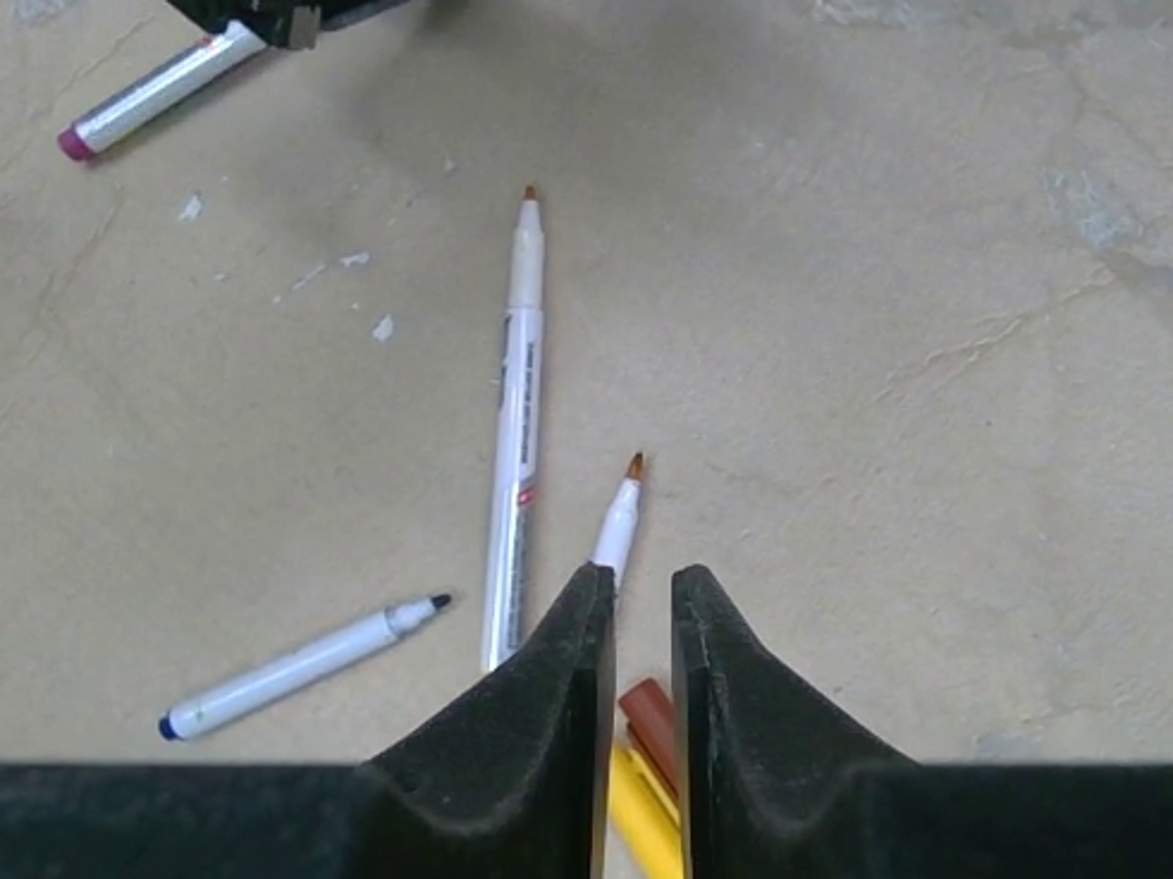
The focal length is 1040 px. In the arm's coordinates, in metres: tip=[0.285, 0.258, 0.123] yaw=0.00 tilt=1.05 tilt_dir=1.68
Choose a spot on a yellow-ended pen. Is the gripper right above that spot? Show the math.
Yellow-ended pen: at (651, 834)
Going straight down, the gripper lands at: (730, 602)
Gap right in the image ≈ -0.018 m
Gap up in the image ≈ -0.055 m
Image right, in the arm's axes = (cos(yaw), sin(yaw)) = (cos(0.00), sin(0.00)) = (1.000, 0.000)
Image up, in the arm's axes = (-sin(yaw), cos(yaw)) = (0.000, 1.000)
Move = gap right × image right + gap up × image up = -0.018 × (1.000, 0.000) + (-0.055) × (0.000, 1.000) = (-0.018, -0.055) m
Goal = tip + move = (0.285, 0.258) + (-0.018, -0.055) = (0.267, 0.203) m
Distance to move = √((-0.018)² + (-0.055)²) = 0.058 m
Lined up (within 0.02 m)? 0.058 ≥ 0.02, so no
